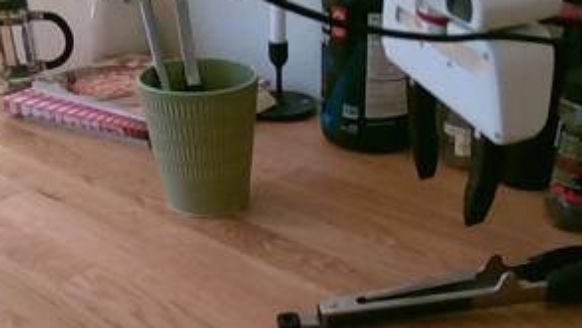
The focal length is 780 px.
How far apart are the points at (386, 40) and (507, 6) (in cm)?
18.8
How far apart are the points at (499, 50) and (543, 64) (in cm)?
3.5
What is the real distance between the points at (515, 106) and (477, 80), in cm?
3.6
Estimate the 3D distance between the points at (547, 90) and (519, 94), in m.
0.022
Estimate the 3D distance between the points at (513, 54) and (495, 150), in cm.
9.5
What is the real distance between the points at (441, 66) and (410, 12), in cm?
6.5
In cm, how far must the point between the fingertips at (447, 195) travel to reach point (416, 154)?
4.9
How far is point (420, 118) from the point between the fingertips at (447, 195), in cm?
7.1
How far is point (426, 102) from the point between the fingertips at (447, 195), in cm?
8.2
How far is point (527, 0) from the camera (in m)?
0.499
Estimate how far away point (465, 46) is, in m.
0.552
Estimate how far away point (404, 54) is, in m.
0.644
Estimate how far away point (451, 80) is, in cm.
57.8
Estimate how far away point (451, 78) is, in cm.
57.7
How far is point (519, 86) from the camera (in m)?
0.518
